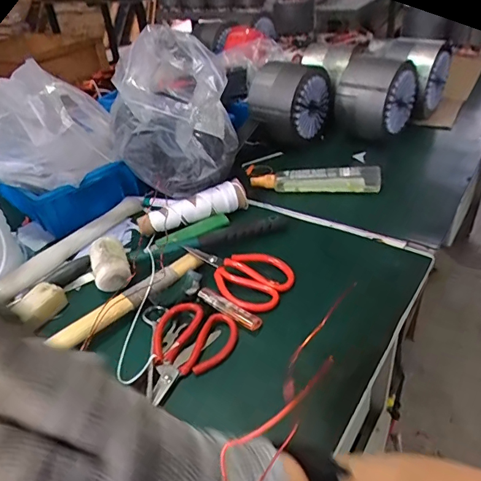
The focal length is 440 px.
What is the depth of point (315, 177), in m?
0.740
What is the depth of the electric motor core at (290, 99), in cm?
89.6
